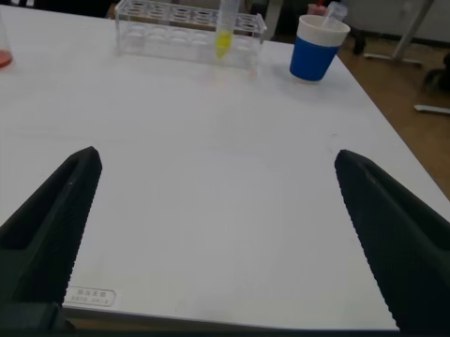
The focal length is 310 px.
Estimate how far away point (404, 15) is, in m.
3.091
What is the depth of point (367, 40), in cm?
314.9
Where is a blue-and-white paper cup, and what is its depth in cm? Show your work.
Location: (320, 40)
Opposite edges: (310, 81), (323, 27)
Apparent span = √((323 - 310)² + (81 - 27)²) = 56 px
Physical span ≈ 8.8 cm
Distance from the camera = focal length · physical span / apparent span = 310 · 8.8 / 56 = 48.7 cm
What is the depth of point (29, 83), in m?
0.415
